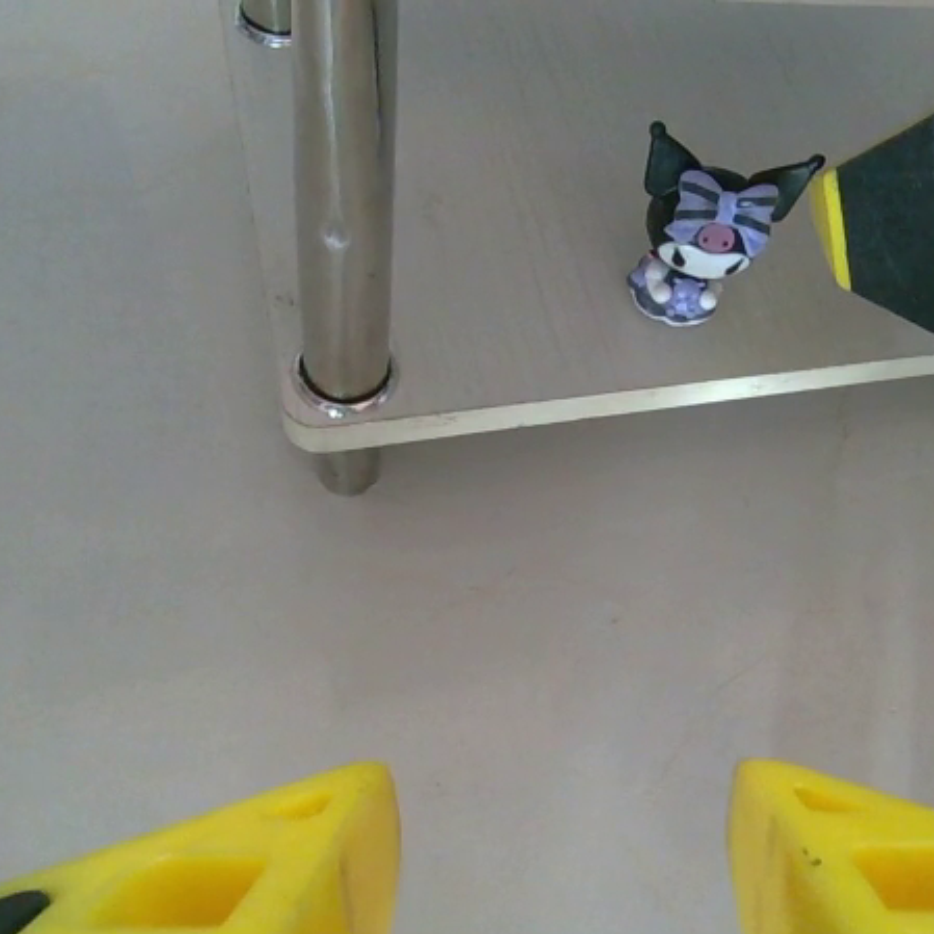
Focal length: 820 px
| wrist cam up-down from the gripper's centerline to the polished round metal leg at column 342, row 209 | Up 2 inches. |
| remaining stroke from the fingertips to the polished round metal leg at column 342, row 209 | 5 inches. |
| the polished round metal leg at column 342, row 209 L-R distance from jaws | Left 2 inches. |
